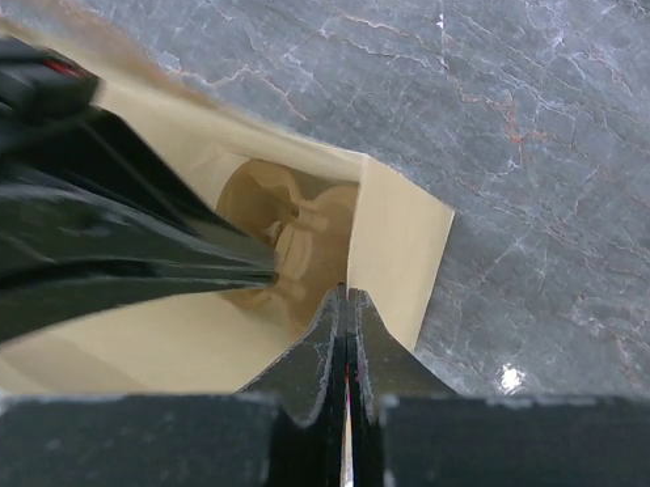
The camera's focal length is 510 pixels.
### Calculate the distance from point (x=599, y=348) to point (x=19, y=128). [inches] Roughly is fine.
Roughly 15 in

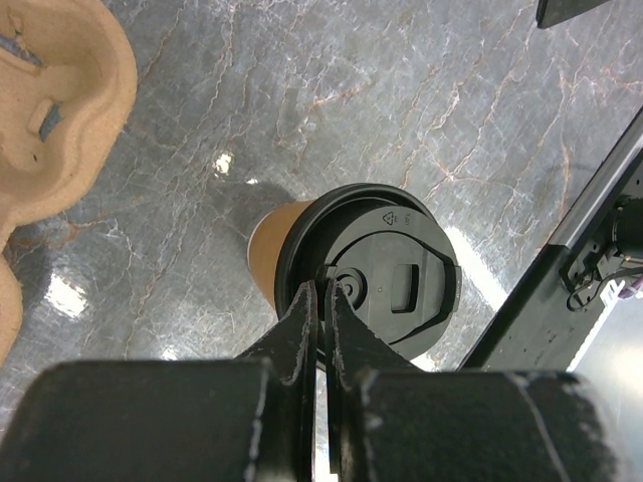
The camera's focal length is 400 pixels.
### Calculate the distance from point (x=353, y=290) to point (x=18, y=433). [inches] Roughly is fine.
Roughly 5 in

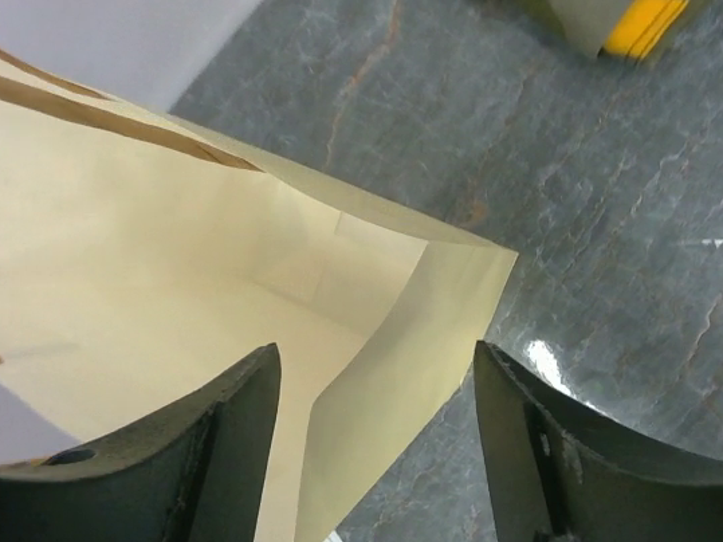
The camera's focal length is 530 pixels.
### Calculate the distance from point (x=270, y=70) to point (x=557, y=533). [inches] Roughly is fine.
Roughly 18 in

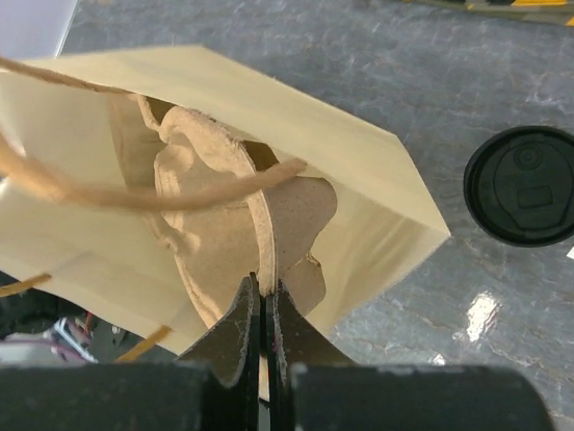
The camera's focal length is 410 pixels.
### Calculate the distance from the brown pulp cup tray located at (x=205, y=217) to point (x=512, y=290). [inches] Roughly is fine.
Roughly 13 in

